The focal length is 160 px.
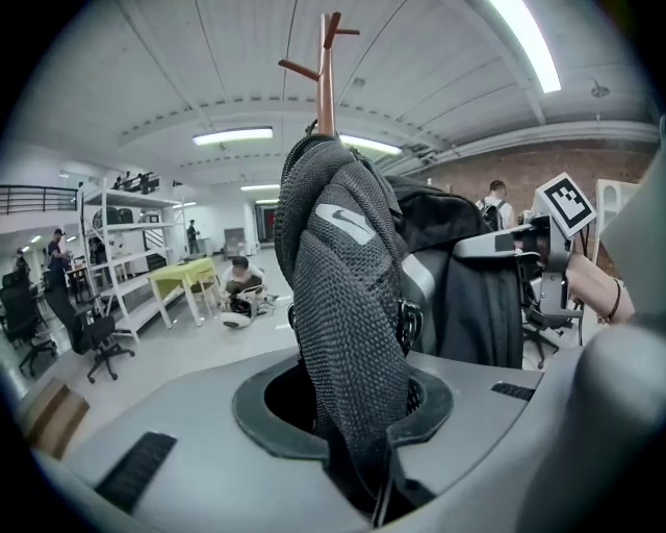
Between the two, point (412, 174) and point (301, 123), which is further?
point (412, 174)

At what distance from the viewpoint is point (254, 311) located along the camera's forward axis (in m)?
1.903

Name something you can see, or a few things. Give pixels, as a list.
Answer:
- white swoosh-shaped logo [344,223]

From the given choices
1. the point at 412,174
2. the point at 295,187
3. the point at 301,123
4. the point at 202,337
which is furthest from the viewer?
the point at 412,174

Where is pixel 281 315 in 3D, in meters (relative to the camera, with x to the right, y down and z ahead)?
(-0.732, 0.672, 2.001)

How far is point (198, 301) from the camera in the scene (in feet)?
6.705

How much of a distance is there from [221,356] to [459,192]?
4.581m

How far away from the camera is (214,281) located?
6.985ft

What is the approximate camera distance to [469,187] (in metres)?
2.313

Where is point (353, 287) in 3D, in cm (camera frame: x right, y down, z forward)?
(0.7, 0.9, 6.1)

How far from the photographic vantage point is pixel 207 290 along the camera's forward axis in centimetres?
193.8

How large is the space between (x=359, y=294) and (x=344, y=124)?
297.1cm

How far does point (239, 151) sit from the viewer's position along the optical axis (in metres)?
2.629

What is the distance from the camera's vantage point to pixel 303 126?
7.078 feet

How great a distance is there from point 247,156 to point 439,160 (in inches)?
168.40

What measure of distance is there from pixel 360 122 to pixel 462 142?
2.282 meters

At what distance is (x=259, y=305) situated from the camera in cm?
209.8

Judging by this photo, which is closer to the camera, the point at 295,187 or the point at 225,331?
the point at 295,187
